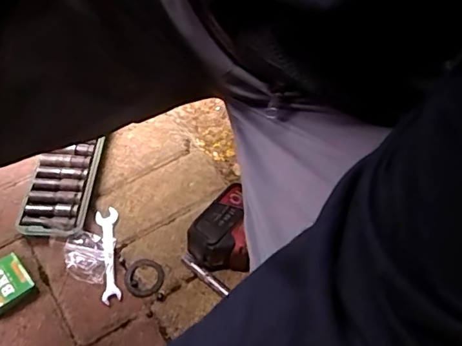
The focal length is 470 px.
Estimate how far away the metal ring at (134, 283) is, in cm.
66.7
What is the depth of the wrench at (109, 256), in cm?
68.8
